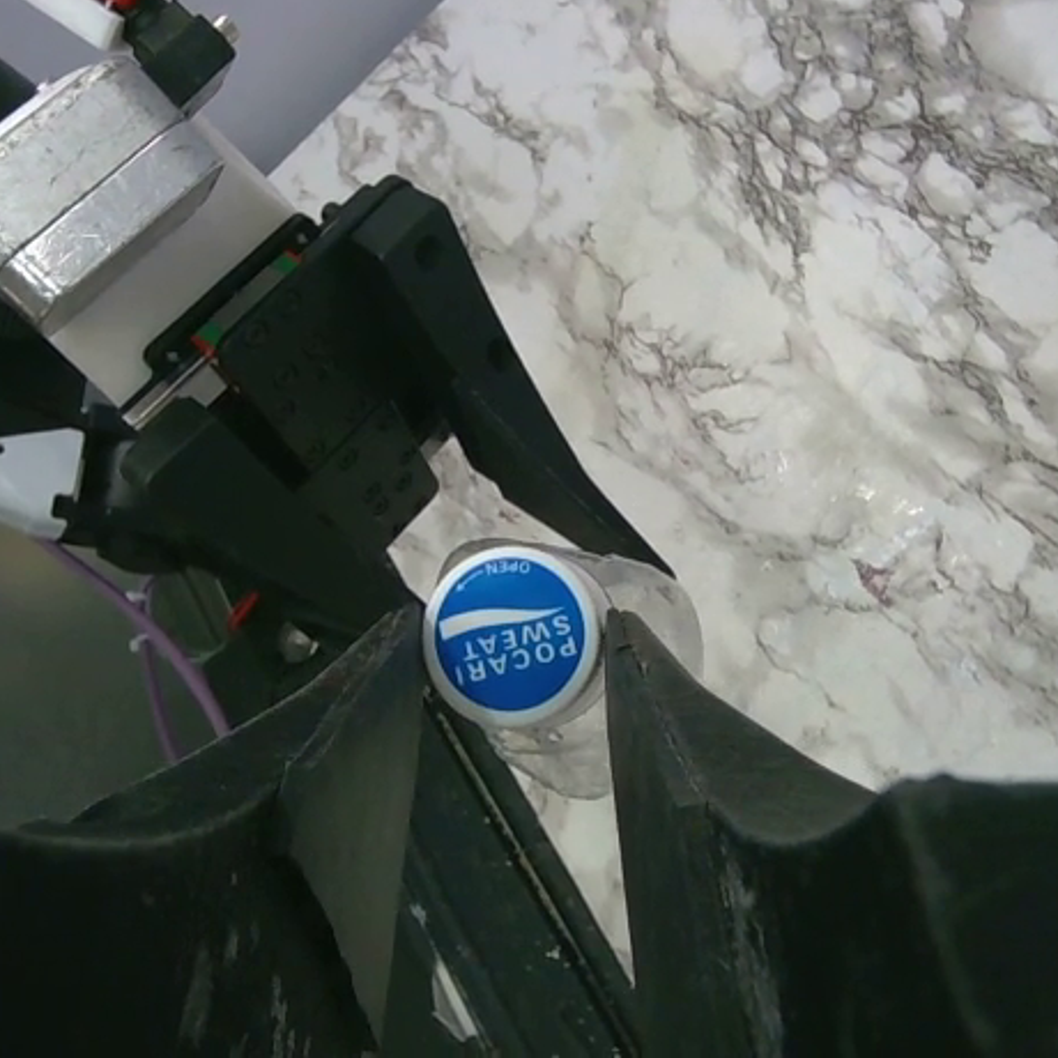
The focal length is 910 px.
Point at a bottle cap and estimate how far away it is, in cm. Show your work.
Location: (511, 622)
Edges: (511, 546), (511, 727)
Size in pixels = 727 - 546 = 181 px
Actual size ≈ 2.8 cm
Distance from the camera = focal length * actual size / size in pixels = 910 * 2.8 / 181 = 14.1 cm
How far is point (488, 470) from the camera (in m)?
0.259
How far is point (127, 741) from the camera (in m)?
0.604
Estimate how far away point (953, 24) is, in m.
0.483
